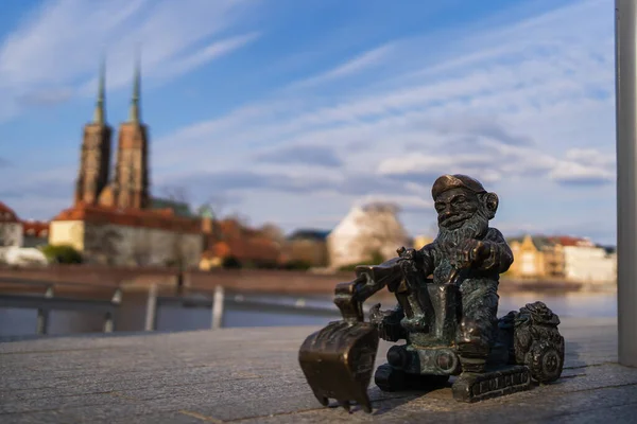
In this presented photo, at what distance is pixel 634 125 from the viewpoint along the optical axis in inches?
193

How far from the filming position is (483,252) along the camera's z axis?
341 cm

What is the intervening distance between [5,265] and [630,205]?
67995 millimetres

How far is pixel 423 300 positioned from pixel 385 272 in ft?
1.40

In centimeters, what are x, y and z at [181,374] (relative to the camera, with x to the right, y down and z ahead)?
(-87, 103, 438)

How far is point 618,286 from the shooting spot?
16.2ft

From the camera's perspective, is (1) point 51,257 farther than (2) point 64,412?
Yes

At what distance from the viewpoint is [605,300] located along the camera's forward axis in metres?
38.4

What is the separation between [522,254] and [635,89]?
130ft

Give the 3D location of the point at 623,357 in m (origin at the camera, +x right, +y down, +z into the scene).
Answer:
(2.14, 1.02, 4.86)

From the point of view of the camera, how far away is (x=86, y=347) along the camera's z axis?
20.6ft

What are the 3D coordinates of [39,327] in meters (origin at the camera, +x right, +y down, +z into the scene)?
(-3.84, 1.59, 9.56)

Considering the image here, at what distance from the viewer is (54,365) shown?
4797mm

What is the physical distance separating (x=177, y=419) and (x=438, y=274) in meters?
1.50

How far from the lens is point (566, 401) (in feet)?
11.0

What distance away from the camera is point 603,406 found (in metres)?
3.24

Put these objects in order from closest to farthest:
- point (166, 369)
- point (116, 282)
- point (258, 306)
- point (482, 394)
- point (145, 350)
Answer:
point (482, 394), point (166, 369), point (145, 350), point (258, 306), point (116, 282)

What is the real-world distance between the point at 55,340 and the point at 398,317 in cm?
457

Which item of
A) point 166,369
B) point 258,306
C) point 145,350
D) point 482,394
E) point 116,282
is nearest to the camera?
point 482,394

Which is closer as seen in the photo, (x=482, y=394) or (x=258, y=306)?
(x=482, y=394)

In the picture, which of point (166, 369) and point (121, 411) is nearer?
point (121, 411)

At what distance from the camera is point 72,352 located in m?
5.79

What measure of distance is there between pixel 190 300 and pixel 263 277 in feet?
185
